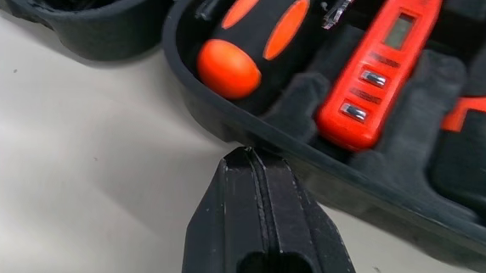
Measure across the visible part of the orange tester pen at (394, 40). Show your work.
Real size: about 1.7 cm
Opposite edges: (369, 28), (420, 53)
Apparent size = sqrt((420 - 369)^2 + (53 - 28)^2) = 57 px
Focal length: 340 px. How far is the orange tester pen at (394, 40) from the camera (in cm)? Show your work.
Distance = focal length * real size / apparent size = 340 * 1.7 / 57 = 10.1 cm
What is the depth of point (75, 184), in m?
0.104
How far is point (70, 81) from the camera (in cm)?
12.0
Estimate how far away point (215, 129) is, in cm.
10.3
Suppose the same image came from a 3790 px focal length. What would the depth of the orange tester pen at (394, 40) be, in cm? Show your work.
Distance = focal length * real size / apparent size = 3790 * 1.7 / 57 = 113.0 cm
